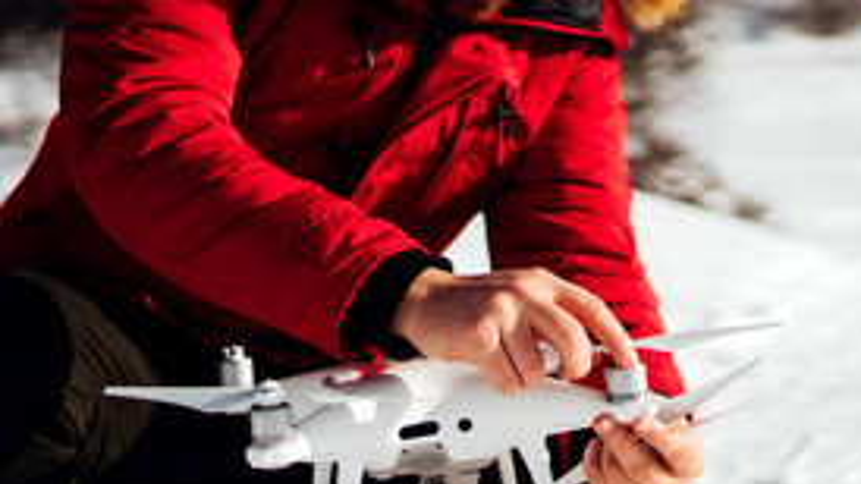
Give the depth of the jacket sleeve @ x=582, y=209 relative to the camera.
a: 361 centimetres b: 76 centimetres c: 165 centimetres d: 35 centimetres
c

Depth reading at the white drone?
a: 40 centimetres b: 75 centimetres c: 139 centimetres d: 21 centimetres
c

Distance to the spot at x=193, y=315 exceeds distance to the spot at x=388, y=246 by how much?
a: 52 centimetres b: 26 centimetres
b

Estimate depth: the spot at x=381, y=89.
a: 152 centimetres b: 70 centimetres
a

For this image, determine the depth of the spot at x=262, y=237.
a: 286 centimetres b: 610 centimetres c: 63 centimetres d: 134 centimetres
d

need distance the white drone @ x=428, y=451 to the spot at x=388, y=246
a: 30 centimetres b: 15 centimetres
b

